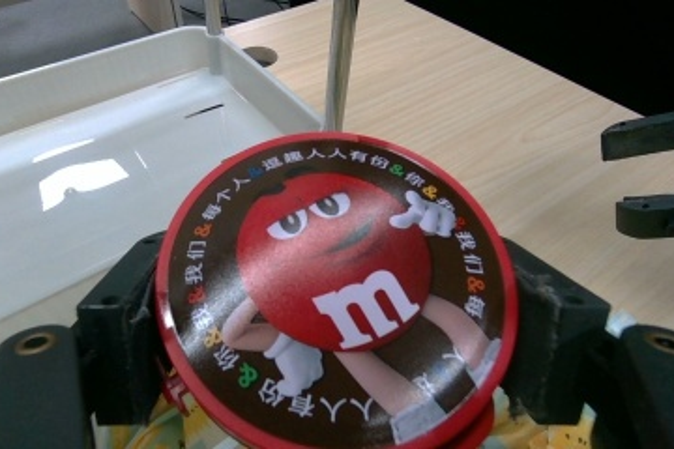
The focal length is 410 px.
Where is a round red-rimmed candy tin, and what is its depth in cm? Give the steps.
Pixel: (337, 296)
Opposite edges: (156, 289), (513, 289)
Apparent span = 513 − 156 = 357 px
True span ≈ 6.6 cm
Depth = focal length × true span ÷ apparent span = 410 × 6.6 ÷ 357 = 7.6 cm
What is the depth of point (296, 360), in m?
0.068
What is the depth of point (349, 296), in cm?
7.3
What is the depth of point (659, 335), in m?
0.063
